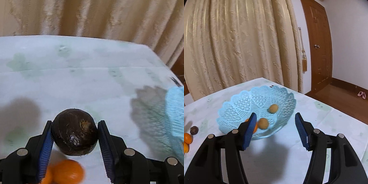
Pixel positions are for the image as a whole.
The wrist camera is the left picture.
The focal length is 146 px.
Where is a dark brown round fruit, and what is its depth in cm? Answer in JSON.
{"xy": [74, 135], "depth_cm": 10.1}
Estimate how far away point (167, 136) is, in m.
0.25
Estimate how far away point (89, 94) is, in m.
0.28
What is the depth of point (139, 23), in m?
0.69
